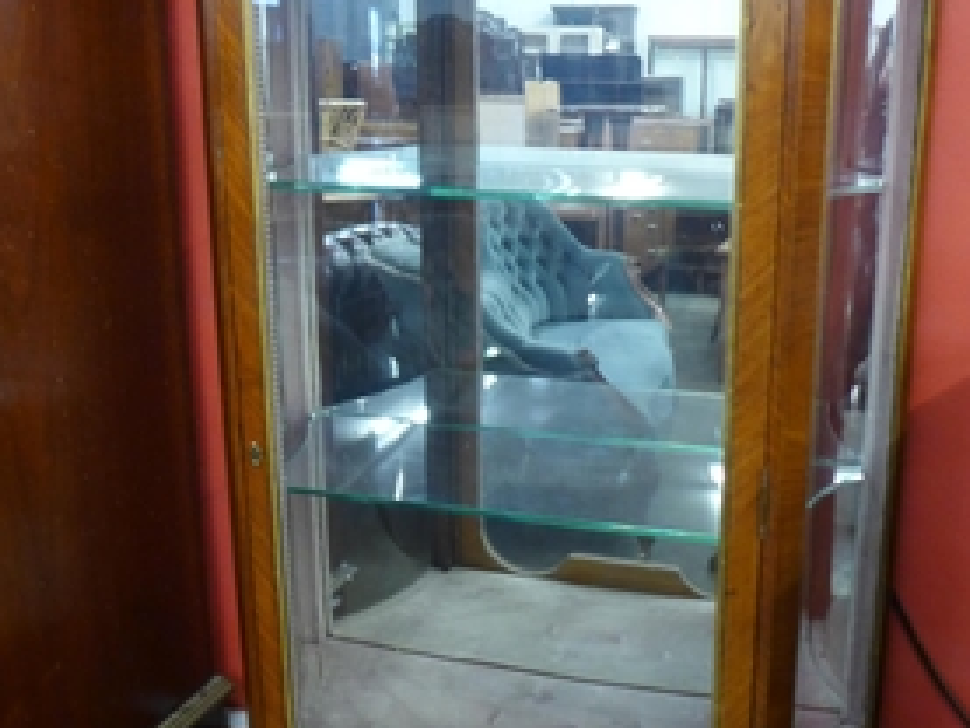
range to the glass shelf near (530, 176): 1.75 m.
